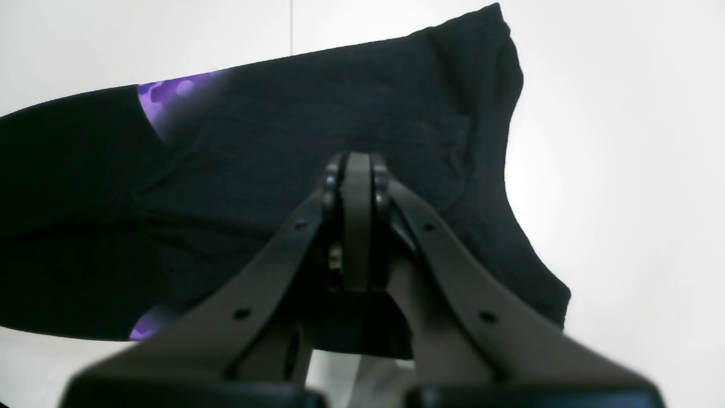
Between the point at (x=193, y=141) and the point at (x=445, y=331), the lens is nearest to the point at (x=445, y=331).
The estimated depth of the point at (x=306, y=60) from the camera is 0.195 meters.
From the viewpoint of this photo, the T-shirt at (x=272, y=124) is 0.190 meters away.
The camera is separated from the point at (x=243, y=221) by 0.175 meters.
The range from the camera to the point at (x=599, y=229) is 0.205 meters.
